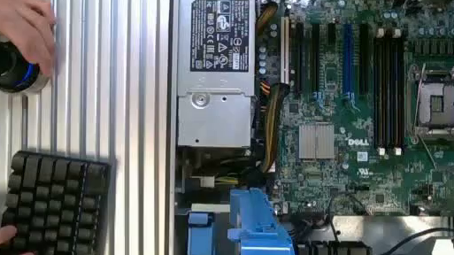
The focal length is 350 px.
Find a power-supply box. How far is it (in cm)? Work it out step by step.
Location: (217, 57)
Endpoints: (178, 36), (254, 36)
Apparent size = 254 − 178 = 76 px
Actual size ≈ 6.5 cm
Depth = focal length × actual size ÷ apparent size = 350 × 6.5 ÷ 76 = 29.9 cm
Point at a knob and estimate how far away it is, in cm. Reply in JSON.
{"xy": [8, 66], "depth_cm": 41.8}
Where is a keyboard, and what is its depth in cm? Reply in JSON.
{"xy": [44, 243], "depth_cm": 42.7}
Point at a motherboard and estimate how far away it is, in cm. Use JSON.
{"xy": [375, 102], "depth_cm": 43.6}
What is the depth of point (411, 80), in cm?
43.7
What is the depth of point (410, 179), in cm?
43.5
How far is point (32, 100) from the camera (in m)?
0.467
